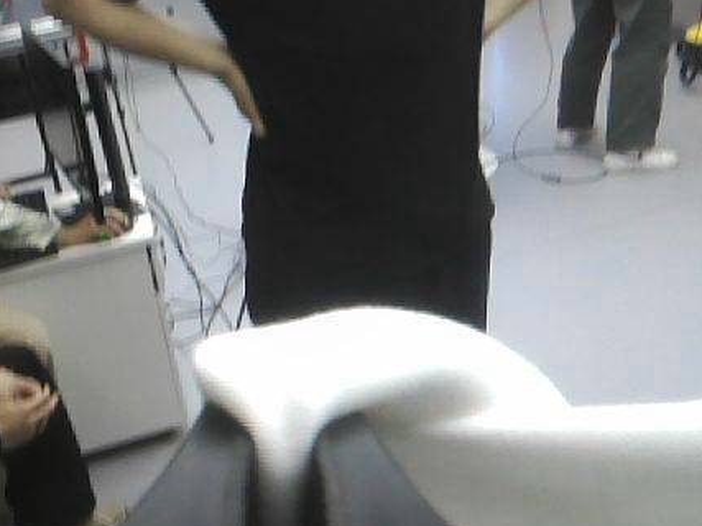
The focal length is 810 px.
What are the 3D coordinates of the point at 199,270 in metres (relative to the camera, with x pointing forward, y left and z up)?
(2.683, 0.504, -0.026)

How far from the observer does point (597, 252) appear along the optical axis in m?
2.702

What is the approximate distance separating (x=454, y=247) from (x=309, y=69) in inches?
12.42

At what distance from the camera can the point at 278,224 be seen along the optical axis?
102.0cm

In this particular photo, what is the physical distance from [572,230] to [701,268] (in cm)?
41.4

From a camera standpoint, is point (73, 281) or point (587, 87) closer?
point (73, 281)

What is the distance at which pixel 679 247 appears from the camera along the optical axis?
8.820 feet

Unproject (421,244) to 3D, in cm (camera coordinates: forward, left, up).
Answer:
(103.6, -8.8, 2.4)

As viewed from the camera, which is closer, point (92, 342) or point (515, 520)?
point (515, 520)

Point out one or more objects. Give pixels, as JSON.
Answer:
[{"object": "T-shirt", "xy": [369, 375]}]

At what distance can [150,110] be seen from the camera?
12.793ft

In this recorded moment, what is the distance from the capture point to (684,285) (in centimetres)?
251.1

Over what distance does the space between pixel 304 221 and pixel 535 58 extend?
323.1cm

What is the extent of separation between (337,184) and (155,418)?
1134 millimetres

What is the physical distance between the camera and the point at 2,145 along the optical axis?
1906mm

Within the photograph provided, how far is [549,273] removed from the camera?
2.624 metres

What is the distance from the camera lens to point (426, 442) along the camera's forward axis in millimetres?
116

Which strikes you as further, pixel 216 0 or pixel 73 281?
pixel 73 281
